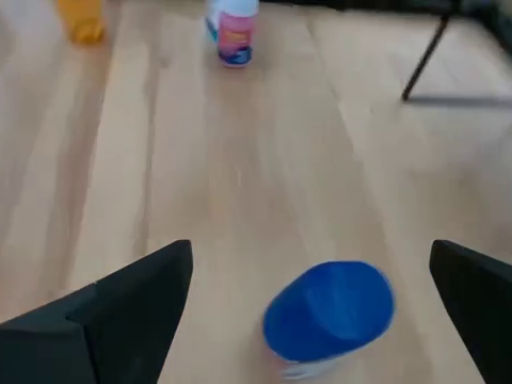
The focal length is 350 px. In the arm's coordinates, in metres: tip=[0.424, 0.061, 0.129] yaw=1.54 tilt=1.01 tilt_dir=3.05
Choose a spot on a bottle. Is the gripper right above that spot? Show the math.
Bottle: pixel (330, 310)
Where the gripper would land: (274, 345)
Error right in the picture ≈ 0.017 m
Error up in the picture ≈ -0.001 m
Picture right, in the arm's axes = (cos(yaw), sin(yaw)) = (cos(1.54), sin(1.54)) = (0.031, 1.000)
Picture up, in the arm's axes = (-sin(yaw), cos(yaw)) = (-1.000, 0.031)
Move = error right × picture right + error up × picture up = 0.017 × (0.031, 1.000) + (-0.001) × (-1.000, 0.031) = (0.002, 0.017) m
Goal = tip + move = (0.424, 0.061) + (0.002, 0.017) = (0.426, 0.078) m
Distance to move = √(0.002² + 0.017²) = 0.017 m
Lined up (within 0.02 m)? 0.017 < 0.02, so yes
